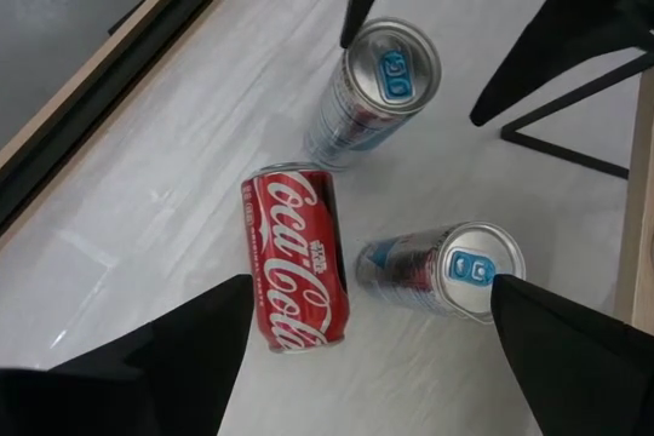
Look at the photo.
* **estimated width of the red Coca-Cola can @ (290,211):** 0.060 meters
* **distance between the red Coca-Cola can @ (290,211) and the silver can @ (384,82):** 0.097 meters
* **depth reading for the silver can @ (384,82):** 0.201 meters
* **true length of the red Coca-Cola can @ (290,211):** 0.119 meters
